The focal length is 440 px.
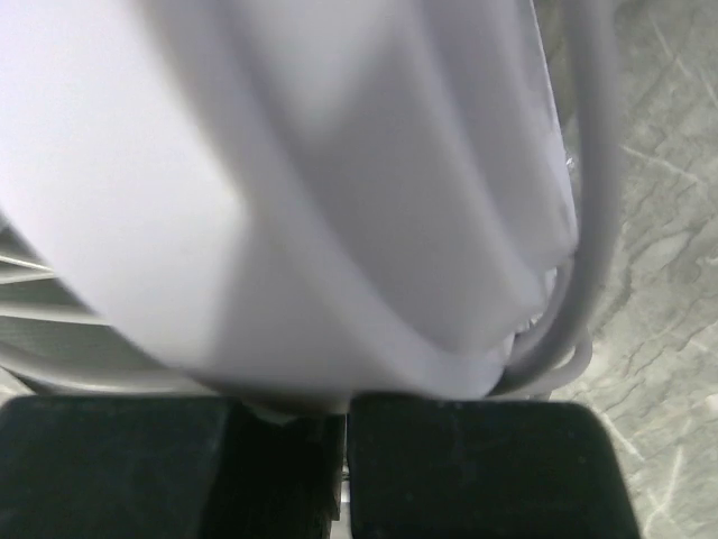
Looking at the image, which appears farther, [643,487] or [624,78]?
[643,487]

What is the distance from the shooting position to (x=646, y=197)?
0.113 metres

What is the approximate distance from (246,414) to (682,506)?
0.217m

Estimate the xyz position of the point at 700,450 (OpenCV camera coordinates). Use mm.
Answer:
(121, 67, 159)

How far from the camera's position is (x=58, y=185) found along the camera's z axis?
0.041 metres

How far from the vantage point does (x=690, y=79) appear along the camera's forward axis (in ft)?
0.318

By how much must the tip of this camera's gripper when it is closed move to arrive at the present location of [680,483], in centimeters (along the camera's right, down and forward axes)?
(12.8, 6.6, 2.2)

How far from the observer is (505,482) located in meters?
0.030

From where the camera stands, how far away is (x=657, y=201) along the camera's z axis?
113 millimetres

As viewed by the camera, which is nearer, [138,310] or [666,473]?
[138,310]

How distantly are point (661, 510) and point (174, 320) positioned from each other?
0.726 ft

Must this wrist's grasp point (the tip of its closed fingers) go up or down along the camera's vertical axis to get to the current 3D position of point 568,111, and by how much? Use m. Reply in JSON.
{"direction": "up", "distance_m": 0.056}

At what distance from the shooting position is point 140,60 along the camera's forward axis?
0.126 feet

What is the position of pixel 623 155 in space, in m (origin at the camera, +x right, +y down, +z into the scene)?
(0.064, -0.028, 0.109)

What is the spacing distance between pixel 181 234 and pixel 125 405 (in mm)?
17

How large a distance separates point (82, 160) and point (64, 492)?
28 millimetres

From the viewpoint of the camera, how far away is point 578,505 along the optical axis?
0.095ft

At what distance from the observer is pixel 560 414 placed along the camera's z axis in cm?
3.3

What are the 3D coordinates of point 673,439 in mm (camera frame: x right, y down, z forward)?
(112, 63, 159)

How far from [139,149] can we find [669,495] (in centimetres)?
22.3

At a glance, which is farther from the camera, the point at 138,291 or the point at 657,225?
the point at 657,225

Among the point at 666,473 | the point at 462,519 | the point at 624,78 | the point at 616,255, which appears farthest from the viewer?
the point at 666,473

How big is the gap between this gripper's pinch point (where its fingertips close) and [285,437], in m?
0.105

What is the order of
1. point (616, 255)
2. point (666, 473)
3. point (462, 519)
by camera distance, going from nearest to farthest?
point (462, 519) → point (616, 255) → point (666, 473)

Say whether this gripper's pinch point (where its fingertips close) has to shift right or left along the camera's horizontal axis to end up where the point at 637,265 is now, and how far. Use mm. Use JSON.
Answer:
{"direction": "right", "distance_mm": 82}

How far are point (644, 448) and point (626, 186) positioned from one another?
0.362 feet

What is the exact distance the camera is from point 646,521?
19.0 centimetres
